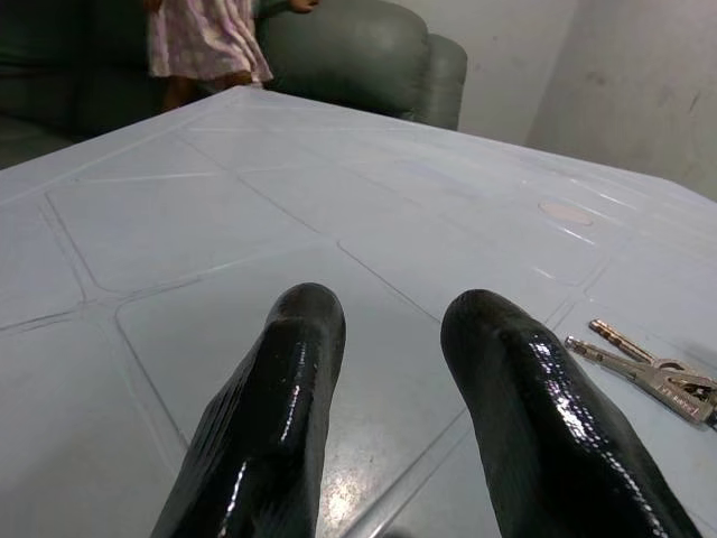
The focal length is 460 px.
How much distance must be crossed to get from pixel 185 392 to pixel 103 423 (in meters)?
0.022

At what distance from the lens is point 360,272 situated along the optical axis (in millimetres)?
226

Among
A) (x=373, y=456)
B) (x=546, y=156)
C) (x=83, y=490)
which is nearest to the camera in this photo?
(x=83, y=490)

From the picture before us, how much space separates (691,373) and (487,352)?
17.7cm

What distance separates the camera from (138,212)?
0.747ft

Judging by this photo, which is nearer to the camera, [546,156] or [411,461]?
[411,461]

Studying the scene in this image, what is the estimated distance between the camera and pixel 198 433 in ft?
0.219

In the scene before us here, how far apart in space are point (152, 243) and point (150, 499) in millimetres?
129

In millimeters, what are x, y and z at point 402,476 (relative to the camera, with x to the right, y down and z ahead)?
(11, 57, 123)

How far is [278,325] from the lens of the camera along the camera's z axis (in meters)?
0.078

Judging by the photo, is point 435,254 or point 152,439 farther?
point 435,254

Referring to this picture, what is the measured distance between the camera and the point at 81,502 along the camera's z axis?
0.315 ft

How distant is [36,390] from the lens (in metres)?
0.119

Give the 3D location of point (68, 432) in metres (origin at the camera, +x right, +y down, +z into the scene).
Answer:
(-0.072, 0.040, 0.110)

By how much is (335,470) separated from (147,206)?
0.179 metres

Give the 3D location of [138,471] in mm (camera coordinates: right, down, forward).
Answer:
(-53, 48, 106)

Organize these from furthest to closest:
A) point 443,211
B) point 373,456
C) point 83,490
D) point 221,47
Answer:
point 221,47 > point 443,211 > point 373,456 > point 83,490

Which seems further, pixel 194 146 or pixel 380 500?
pixel 194 146

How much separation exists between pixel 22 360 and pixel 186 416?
4.9 cm

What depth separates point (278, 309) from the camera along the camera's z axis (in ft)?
0.290

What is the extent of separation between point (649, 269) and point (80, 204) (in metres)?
0.376

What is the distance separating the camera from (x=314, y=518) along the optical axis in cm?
6.8

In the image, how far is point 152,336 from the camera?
0.486 ft
